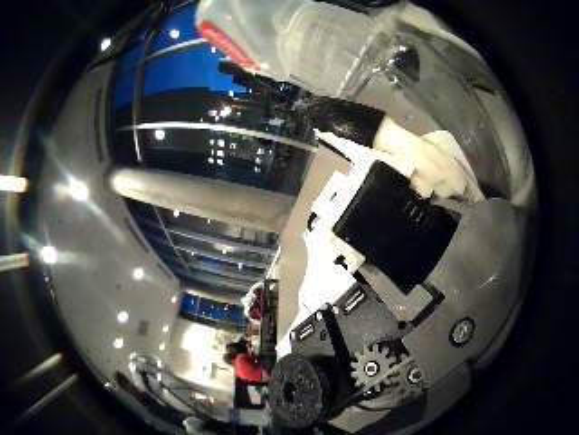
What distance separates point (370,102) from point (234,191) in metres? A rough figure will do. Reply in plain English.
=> The segment joining point (370,102) and point (234,191) has a length of 1.8m.
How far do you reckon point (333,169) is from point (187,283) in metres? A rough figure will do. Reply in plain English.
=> Straight-line distance, point (333,169) to point (187,283): 7.4m.
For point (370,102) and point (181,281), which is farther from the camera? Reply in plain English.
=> In this photo, of point (370,102) and point (181,281), the more distant one is point (181,281).
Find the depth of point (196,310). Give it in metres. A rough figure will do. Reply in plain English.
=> The distance between the camera and point (196,310) comes out to 5.0m.
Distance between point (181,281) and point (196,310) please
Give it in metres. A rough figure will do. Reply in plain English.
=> distance from point (181,281) to point (196,310) is roughly 1.7m
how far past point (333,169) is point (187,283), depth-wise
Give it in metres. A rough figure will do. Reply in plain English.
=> Subtracting the depth of point (333,169) from that of point (187,283) gives 4.5m.
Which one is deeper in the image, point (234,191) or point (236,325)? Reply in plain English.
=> Looking at point (236,325) and point (234,191), the one further back is point (236,325).
